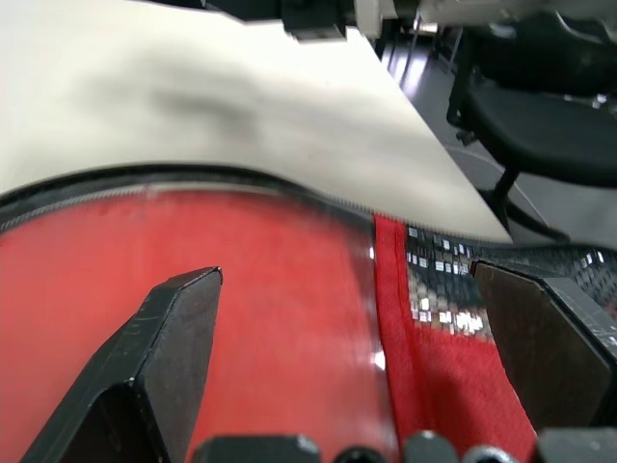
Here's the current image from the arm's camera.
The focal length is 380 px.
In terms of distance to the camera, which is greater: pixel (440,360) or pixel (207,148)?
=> Pixel (207,148) lies farther out.
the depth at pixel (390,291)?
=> Estimated at 0.144 m.
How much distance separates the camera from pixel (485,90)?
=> Roughly 0.961 m.
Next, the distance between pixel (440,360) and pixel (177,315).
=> Roughly 0.088 m.
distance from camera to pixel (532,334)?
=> 0.077 m, roughly.
